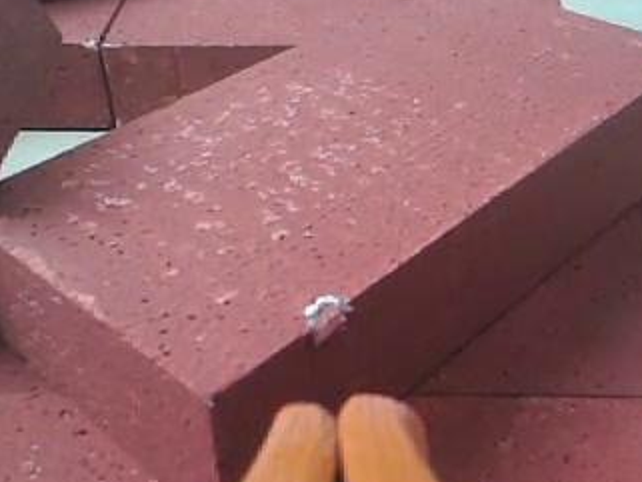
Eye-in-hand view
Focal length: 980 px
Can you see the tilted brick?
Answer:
Yes.
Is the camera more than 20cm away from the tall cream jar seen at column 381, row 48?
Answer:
I can't tell, because I don't see any tall cream jar.
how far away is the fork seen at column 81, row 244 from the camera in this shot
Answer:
I can't spot any fork.
